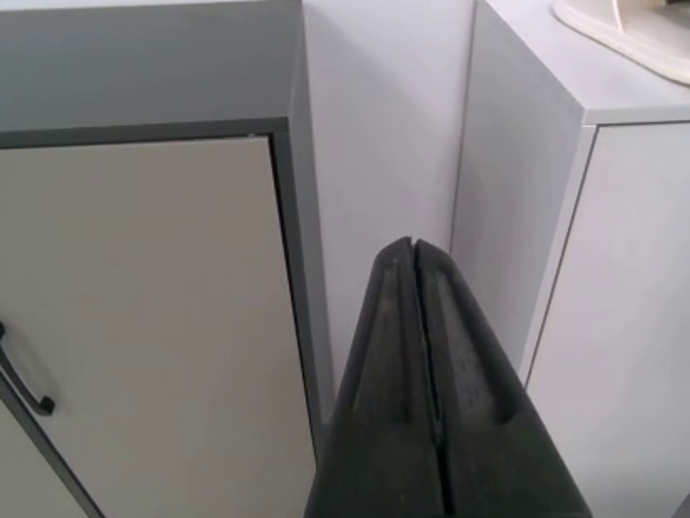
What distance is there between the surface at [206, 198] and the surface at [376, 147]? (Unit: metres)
About 0.352 metres.
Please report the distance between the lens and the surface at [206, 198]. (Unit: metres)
About 0.359 metres.
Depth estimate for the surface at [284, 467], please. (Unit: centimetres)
About 55.2 centimetres.
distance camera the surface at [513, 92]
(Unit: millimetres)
About 465 millimetres.
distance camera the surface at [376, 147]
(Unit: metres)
About 0.672 metres.
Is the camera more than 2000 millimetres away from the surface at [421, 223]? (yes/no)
No.
